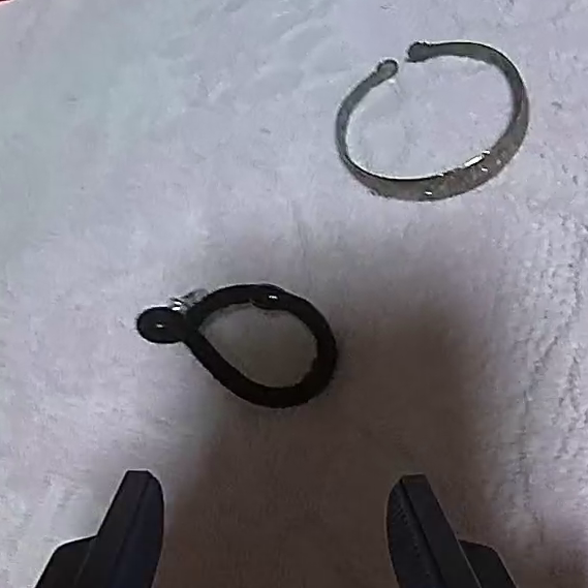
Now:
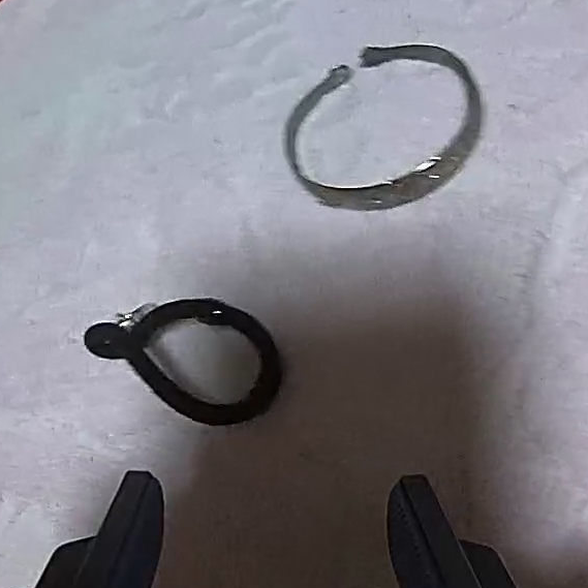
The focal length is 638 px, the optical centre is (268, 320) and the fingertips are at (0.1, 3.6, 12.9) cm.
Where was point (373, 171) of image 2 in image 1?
[424, 163]
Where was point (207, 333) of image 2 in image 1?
[262, 318]
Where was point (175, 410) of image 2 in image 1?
[233, 393]
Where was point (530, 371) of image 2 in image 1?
[580, 356]
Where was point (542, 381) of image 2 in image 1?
out of view
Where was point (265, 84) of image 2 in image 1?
[311, 77]
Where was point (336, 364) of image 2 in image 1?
[388, 351]
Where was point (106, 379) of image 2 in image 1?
[160, 363]
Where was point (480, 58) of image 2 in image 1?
[524, 57]
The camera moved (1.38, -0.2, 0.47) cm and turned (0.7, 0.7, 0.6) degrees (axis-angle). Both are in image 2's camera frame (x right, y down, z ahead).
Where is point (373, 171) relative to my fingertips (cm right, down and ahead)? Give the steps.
Match in image 1: (424, 163)
Lens distortion: too large to triangulate
Estimated depth: about 18.1 cm
Right of the camera: about 3.1 cm
Down from the camera: about -4.4 cm
From the fingertips = (right, down, depth) - fingertips = (3.1, -4.4, 18.1) - (0.1, 3.6, 12.9) = (3.0, -8.0, 5.2) cm
Is that point where the fingertips would close? no
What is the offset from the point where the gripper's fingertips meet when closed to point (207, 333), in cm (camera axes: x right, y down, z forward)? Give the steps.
Match in image 1: (262, 318)
Lens distortion: small
With the camera's turn undone = (262, 318) rotated by (-0.7, -0.7, -0.6) degrees = (254, 326)
Shift in x = 254 - 207 = 47 px
Pixels from centre = 254 - 268 = -14 px
Depth = (focal length * move right - pixels from centre * move ahead) / shift = (638 * 1.38 - (-14) * 0.47) / 47 = (880.44 - (-6.58)) / 47 = 887.02 / 47 = 18.9 cm
Right of the camera = (x - centre x) * depth / focal length = (207 - 268) * 18.9 / 638 = -1.8 cm
Down from the camera = (y - centre y) * depth / focal length = (333 - 320) * 18.9 / 638 = 0.4 cm
From the fingertips = (right, down, depth) - fingertips = (-1.8, 0.4, 18.9) - (0.1, 3.6, 12.9) = (-1.9, -3.2, 6.0) cm
Is that point where the fingertips would close? no
